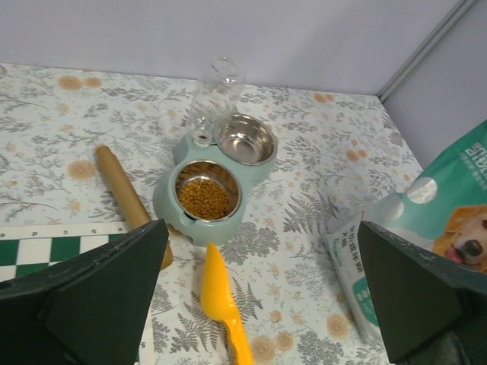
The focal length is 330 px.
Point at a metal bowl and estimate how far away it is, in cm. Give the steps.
Pixel: (246, 142)
Edges: (218, 126), (276, 155)
Apparent size = √((276 - 218)² + (155 - 126)²) = 65 px
Actual size ≈ 12.7 cm
Depth = focal length × actual size / apparent size = 330 × 12.7 / 65 = 64.5 cm
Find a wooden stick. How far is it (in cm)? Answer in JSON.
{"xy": [132, 209], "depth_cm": 50.2}
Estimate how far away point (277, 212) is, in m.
0.651
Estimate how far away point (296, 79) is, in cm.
88.1
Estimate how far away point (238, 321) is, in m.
0.471
